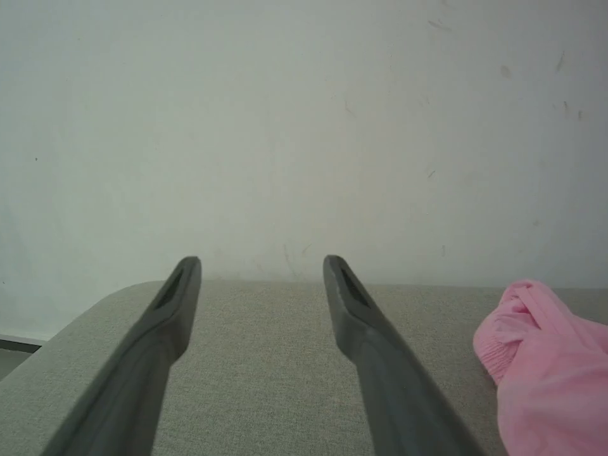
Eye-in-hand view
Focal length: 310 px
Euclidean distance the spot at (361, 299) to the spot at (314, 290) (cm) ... 34.5
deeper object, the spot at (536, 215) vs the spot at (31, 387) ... spot at (536, 215)
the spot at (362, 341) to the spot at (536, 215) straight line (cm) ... 52.1
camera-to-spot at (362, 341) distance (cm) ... 7.6
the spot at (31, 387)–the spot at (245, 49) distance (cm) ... 49.2
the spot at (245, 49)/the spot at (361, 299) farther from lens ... spot at (245, 49)
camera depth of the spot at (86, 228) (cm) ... 59.3
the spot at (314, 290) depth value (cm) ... 42.5
